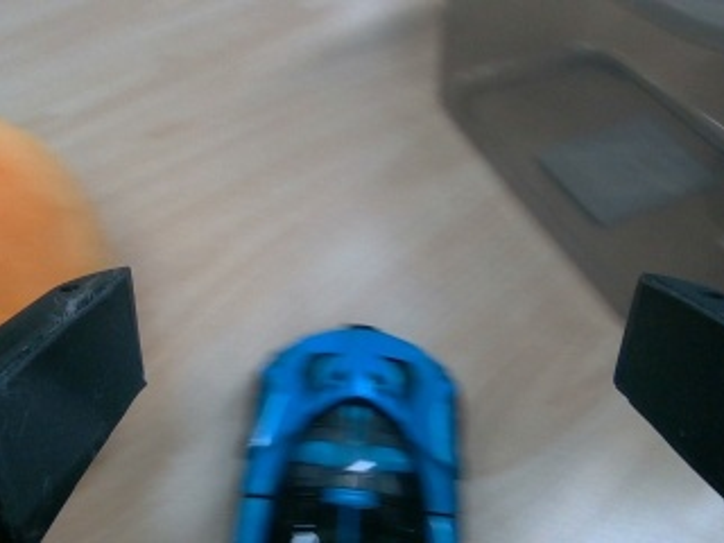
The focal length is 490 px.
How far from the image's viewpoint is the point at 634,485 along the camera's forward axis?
169 millimetres

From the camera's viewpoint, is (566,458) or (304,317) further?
(304,317)

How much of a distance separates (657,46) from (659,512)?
28.1 cm

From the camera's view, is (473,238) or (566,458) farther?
(473,238)

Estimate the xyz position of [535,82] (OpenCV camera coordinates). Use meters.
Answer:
(0.100, -0.110, 0.292)

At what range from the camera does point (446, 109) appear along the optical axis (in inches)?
10.86

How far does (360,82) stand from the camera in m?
0.29

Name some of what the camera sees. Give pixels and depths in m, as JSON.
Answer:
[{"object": "glossy blue toy car", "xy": [351, 442], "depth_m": 0.149}]

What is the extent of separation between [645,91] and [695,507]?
0.740 feet

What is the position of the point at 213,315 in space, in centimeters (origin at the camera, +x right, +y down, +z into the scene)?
(-6.1, 1.8, 19.8)

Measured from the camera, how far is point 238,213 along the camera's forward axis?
0.23 meters

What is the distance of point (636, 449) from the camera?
0.577 ft

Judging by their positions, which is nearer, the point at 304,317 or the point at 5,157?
the point at 5,157

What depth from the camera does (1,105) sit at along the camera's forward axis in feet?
0.89

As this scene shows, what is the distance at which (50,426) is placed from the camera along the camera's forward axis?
0.06 meters

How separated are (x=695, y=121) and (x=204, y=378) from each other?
11.25 inches

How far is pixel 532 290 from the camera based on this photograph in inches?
8.30

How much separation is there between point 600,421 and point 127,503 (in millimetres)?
167
